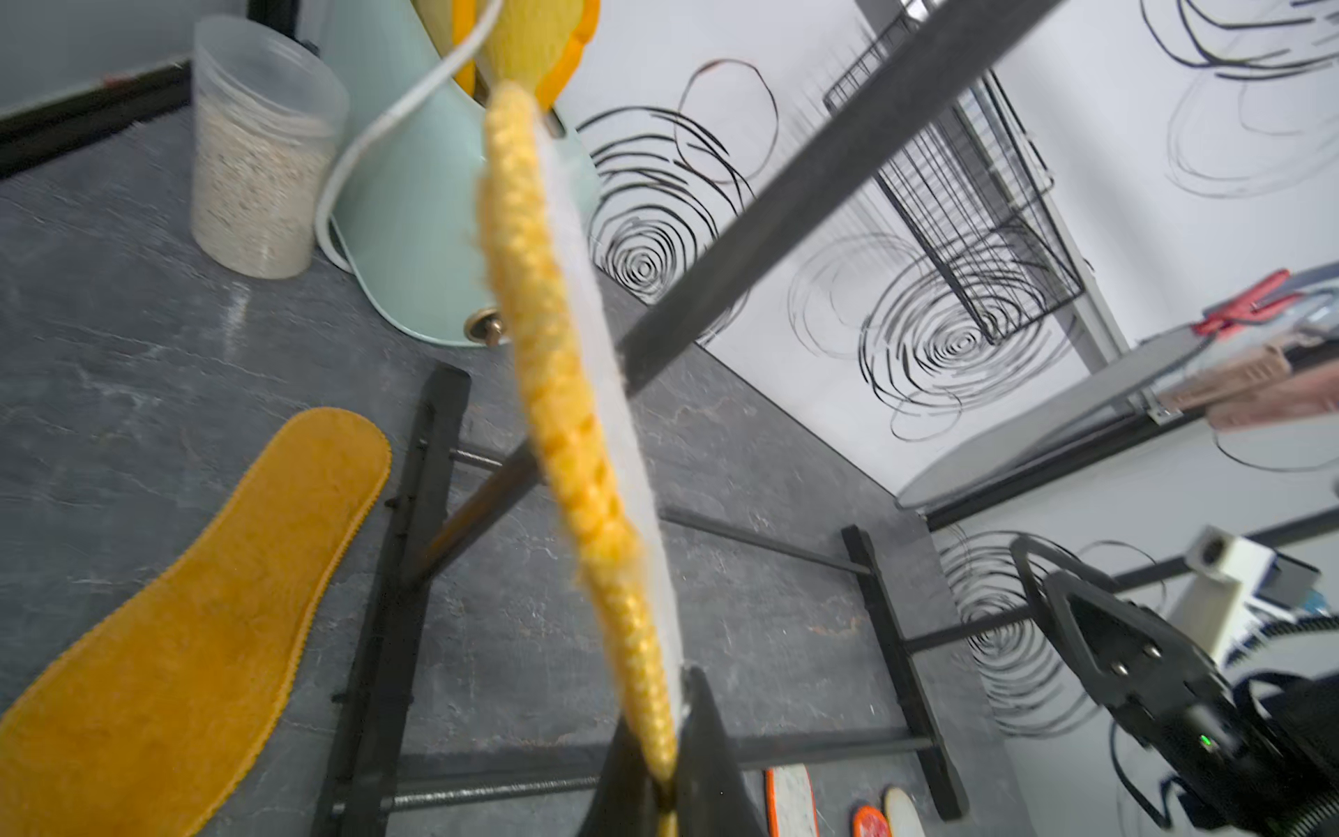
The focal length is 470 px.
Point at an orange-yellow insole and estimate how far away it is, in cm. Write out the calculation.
Pixel: (180, 615)
Edges: (144, 588), (278, 719)
Span in the image = √((278 − 144)² + (719 − 588)²) = 187 px
Actual span ≈ 8.0 cm
Distance = focal length × actual span ÷ span in the image = 470 × 8.0 ÷ 187 = 20.1 cm
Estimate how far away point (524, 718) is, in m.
0.287
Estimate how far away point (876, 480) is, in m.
0.862
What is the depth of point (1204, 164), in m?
0.519
